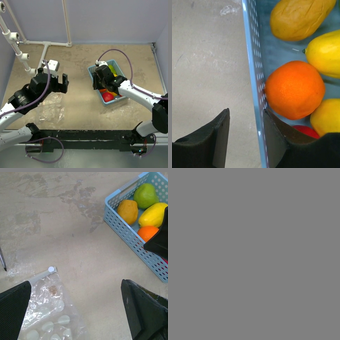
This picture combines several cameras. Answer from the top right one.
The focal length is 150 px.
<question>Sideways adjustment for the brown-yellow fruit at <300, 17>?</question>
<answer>6.4 cm to the right</answer>
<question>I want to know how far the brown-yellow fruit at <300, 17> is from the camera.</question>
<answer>18.0 cm</answer>
